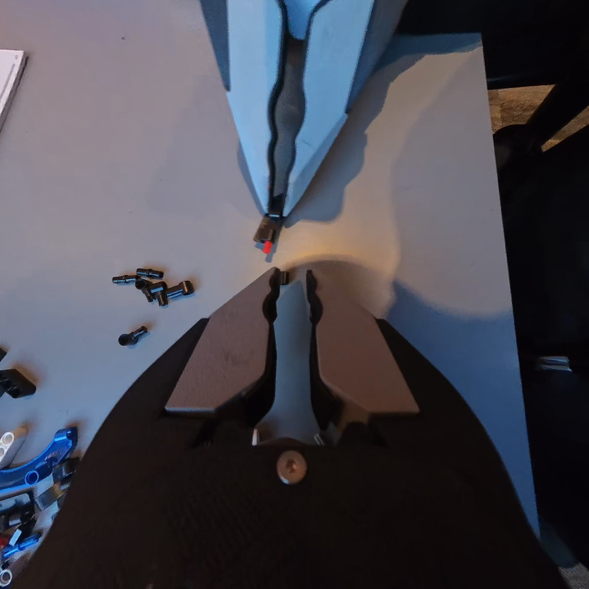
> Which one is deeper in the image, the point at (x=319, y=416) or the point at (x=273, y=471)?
the point at (x=319, y=416)
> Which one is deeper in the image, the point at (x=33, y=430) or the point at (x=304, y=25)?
the point at (x=33, y=430)
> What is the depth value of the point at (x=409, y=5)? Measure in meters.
0.181 metres
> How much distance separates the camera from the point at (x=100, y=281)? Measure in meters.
0.169 metres
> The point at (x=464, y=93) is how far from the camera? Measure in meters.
0.190 metres
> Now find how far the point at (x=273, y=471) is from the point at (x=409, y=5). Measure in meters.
0.294 metres
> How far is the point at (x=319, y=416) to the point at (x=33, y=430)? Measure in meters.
0.191 metres
